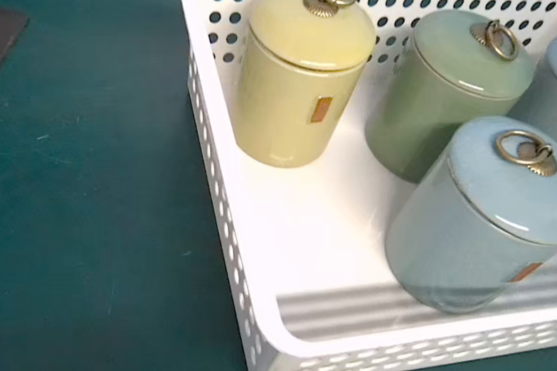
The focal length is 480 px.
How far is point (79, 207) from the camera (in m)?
0.298
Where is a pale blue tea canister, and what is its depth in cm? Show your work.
Position in the image: (499, 205)
Edges: (439, 157), (526, 276)
Size in the image = √((526 - 439)² + (276 - 157)²) = 147 px
Actual size ≈ 7.4 cm
Distance = focal length × actual size / size in the image = 480 × 7.4 / 147 = 24.2 cm
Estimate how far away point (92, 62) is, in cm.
36.3
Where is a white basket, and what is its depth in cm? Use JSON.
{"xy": [333, 324], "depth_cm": 28.1}
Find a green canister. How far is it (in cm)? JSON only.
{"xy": [466, 72], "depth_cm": 28.2}
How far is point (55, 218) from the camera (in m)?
0.291
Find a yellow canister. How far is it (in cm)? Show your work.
Position in the image: (309, 45)
Edges: (243, 63), (356, 81)
Size in the image = √((356 - 243)² + (81 - 63)²) = 114 px
Actual size ≈ 6.9 cm
Distance = focal length × actual size / size in the image = 480 × 6.9 / 114 = 29.1 cm
